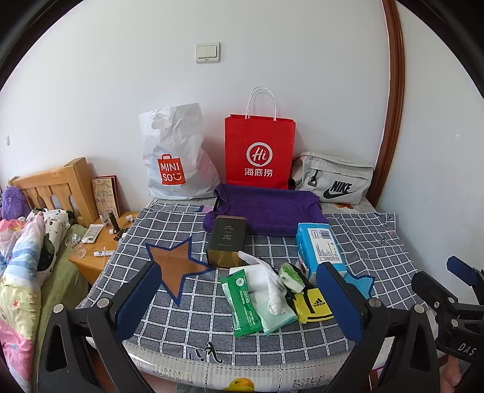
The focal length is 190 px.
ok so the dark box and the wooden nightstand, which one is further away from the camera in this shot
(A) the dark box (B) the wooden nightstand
B
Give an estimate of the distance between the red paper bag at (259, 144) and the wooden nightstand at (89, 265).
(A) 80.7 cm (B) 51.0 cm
A
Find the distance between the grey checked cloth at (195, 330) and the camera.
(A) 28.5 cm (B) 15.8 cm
A
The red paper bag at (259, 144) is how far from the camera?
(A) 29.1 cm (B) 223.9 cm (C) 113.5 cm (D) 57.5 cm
D
